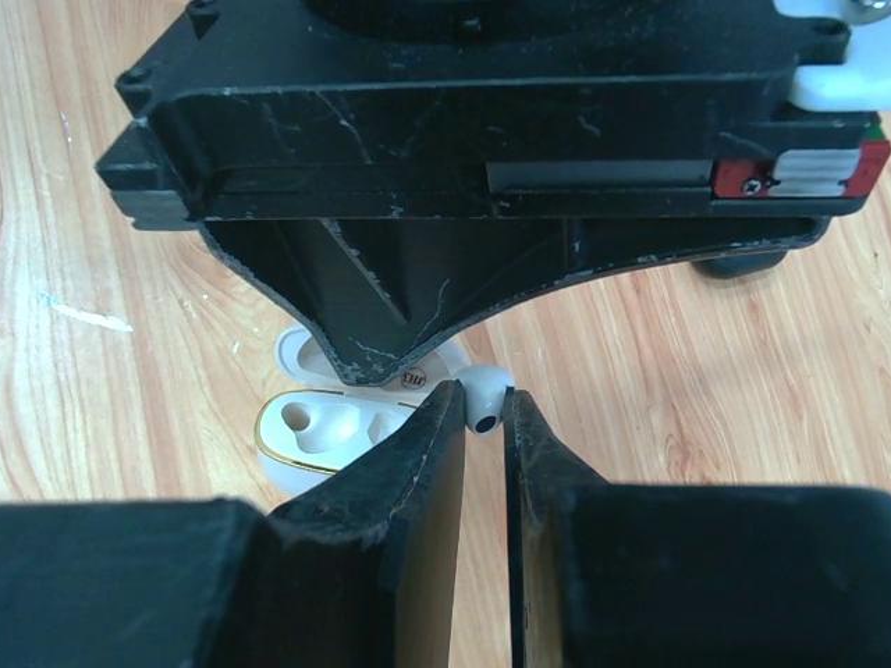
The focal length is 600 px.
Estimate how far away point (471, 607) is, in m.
0.27
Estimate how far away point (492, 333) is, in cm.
29.4
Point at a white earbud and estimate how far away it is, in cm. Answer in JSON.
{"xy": [486, 382], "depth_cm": 14.9}
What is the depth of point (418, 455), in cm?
9.8
